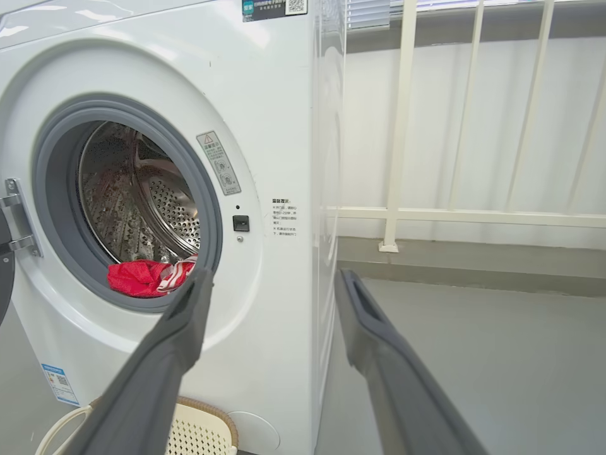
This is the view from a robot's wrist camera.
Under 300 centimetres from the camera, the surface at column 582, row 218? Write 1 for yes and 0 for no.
1

